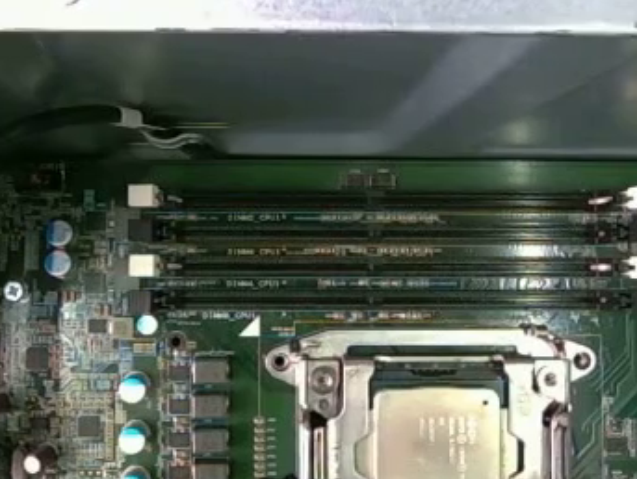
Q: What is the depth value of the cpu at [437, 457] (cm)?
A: Roughly 22.4 cm from the viewpoint.
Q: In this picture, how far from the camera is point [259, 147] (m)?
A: Around 0.225 m.
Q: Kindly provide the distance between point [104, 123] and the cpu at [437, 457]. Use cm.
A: It's about 13.7 cm.
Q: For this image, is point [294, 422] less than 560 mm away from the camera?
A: yes
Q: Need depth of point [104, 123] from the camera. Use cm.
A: Maybe 17.7 cm.
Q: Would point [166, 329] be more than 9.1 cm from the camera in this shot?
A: yes
